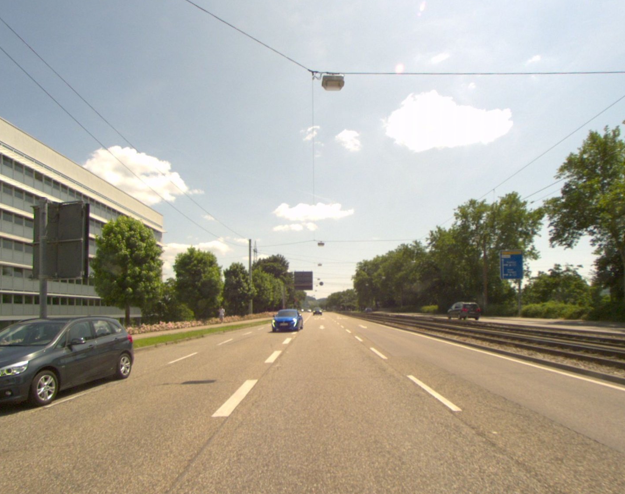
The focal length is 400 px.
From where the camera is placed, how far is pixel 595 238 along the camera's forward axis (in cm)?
3657

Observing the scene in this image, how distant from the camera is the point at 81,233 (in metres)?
14.8

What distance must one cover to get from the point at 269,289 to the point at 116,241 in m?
38.1

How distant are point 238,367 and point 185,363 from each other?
2.57 m

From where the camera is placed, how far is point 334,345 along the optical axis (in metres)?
16.6

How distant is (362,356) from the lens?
506 inches

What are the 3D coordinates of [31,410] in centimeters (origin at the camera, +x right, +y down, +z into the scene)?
(-477, 276, 641)

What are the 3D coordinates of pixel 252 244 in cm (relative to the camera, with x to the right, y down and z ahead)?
(-877, 3, 5898)

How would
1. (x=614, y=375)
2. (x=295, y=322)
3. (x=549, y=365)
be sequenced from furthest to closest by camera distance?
1. (x=295, y=322)
2. (x=549, y=365)
3. (x=614, y=375)

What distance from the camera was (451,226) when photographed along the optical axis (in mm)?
63386

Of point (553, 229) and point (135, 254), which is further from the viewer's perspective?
point (553, 229)

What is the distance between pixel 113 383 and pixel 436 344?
11844mm

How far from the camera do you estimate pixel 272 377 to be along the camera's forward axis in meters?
9.49

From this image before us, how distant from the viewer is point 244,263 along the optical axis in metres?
52.3

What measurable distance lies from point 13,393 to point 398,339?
50.5ft

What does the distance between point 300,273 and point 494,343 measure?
60.2 metres

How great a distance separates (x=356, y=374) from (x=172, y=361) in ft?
23.4

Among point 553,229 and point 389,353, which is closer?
point 389,353

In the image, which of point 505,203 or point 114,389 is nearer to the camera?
point 114,389

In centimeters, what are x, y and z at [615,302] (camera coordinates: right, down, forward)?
(2534, 476, 3295)

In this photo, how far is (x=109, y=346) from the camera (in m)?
8.85

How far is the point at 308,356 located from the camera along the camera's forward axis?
13.2m

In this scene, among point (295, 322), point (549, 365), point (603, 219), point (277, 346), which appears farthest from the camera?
point (603, 219)
